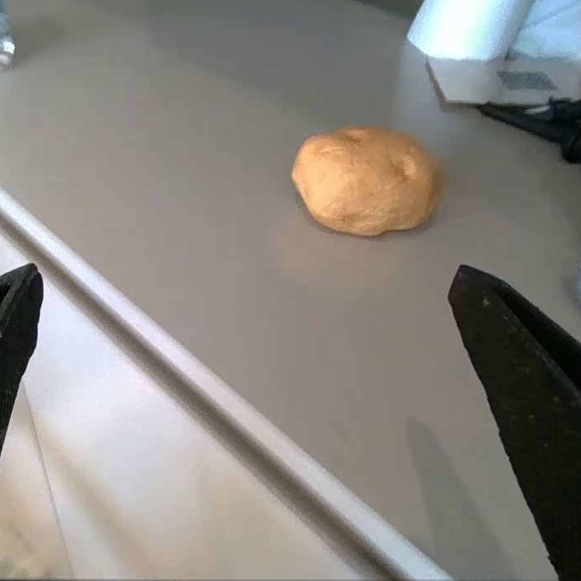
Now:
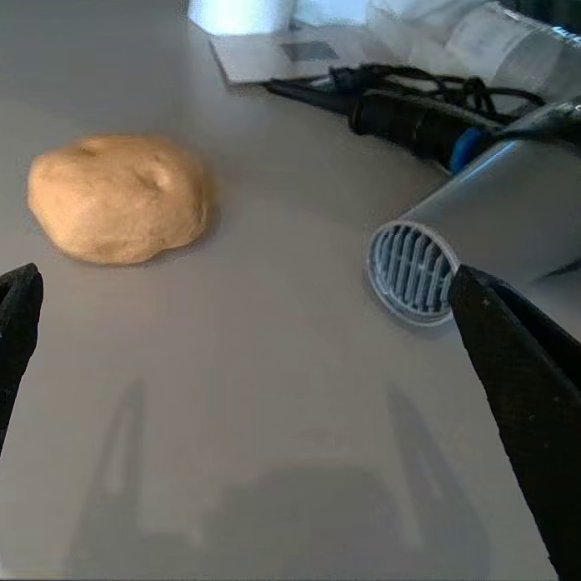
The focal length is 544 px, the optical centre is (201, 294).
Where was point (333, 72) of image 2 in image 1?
[552, 102]
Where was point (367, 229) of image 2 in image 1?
[574, 244]
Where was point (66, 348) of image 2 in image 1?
[315, 287]
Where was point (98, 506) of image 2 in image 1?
[344, 399]
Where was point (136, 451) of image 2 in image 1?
[372, 369]
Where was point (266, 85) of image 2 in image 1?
[481, 108]
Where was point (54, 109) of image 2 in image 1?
[294, 105]
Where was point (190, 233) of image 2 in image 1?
[418, 219]
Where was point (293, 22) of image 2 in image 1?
[510, 52]
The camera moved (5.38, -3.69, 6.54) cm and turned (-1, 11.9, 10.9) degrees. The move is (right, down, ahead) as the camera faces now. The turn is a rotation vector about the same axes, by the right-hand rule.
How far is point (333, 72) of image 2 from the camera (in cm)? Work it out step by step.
Match in image 1: (552, 102)
Lens distortion: too large to triangulate
Depth by eye ≈ 41.5 cm
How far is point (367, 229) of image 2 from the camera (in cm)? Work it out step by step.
Match in image 1: (574, 244)
Lens distortion: too large to triangulate
Depth by eye ≈ 30.3 cm
